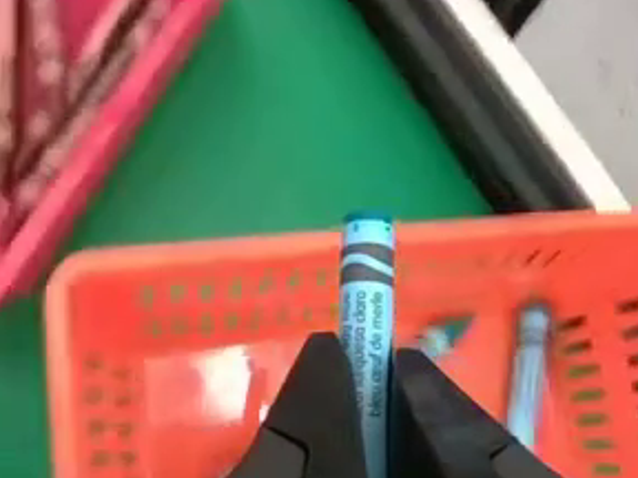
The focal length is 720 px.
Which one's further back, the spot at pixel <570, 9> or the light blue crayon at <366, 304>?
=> spot at pixel <570, 9>
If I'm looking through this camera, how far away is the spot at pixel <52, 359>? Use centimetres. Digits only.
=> 14.3
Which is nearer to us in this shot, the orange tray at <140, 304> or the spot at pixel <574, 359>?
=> orange tray at <140, 304>
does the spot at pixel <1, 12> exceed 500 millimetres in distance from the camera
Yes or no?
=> No.
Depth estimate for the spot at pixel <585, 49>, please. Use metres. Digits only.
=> 1.286
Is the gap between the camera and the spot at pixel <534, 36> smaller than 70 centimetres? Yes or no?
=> No.
